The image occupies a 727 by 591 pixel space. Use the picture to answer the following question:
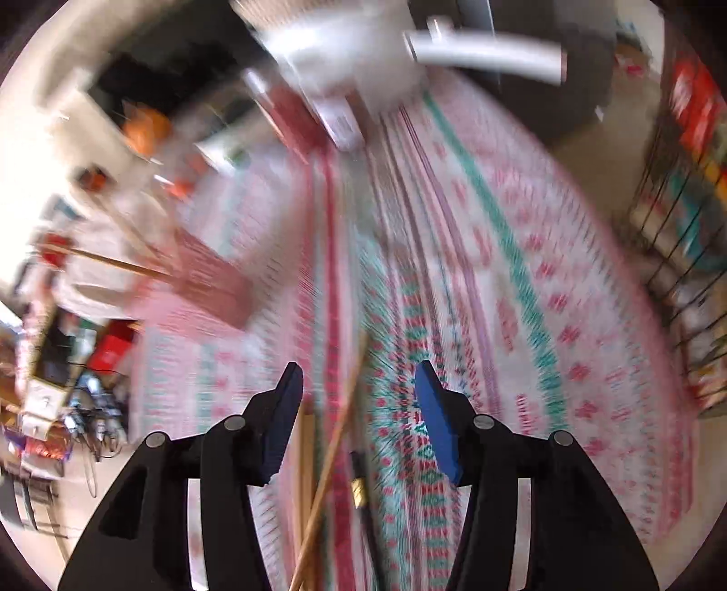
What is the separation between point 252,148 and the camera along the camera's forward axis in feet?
1.139

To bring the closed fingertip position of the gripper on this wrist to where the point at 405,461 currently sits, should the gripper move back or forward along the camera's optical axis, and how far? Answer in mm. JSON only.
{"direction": "forward", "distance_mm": 45}

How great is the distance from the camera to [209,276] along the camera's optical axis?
0.240 metres

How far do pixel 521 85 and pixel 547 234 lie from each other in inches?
17.21

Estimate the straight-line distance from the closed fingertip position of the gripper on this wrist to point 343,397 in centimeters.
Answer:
9.2

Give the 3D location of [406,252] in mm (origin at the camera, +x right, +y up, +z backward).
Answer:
(43, 43, -248)

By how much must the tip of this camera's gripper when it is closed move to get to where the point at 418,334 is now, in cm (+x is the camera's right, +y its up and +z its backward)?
(4.5, 1.0, -8.4)

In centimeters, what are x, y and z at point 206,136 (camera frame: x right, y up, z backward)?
(-25.1, 27.0, -35.4)

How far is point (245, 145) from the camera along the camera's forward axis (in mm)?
336

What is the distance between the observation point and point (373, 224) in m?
0.275

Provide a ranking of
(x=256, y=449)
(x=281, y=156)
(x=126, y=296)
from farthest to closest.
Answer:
1. (x=126, y=296)
2. (x=281, y=156)
3. (x=256, y=449)

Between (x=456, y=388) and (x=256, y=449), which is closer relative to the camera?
(x=256, y=449)

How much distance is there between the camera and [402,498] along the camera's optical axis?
6.34 inches

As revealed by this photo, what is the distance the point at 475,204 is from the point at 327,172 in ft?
0.635

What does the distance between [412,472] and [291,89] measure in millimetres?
412

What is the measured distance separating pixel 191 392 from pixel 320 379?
169 mm

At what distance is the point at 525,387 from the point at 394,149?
303mm

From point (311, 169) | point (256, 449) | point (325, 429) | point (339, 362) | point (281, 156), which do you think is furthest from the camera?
point (281, 156)

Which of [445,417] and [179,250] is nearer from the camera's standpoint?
[445,417]

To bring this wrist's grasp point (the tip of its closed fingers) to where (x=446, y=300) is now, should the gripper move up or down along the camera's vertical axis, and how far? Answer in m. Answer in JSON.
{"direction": "up", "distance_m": 0.036}

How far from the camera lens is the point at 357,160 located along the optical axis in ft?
1.077

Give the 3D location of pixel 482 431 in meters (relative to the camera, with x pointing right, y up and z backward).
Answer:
(0.038, -0.040, -0.073)

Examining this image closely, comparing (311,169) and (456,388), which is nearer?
(456,388)

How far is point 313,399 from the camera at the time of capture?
219mm

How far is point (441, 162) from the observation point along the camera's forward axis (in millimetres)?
282

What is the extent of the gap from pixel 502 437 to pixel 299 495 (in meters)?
0.182

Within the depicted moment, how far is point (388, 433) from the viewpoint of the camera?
0.618 ft
